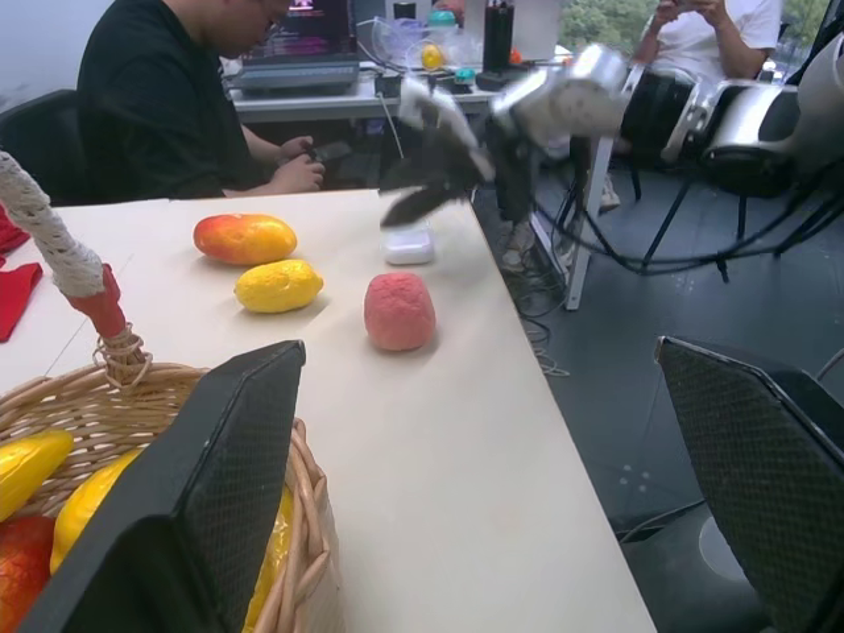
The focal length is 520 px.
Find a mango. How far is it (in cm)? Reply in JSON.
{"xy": [241, 240], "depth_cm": 56.6}
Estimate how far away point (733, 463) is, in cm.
7.9
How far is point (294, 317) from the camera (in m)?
0.502
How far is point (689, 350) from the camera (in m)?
0.091
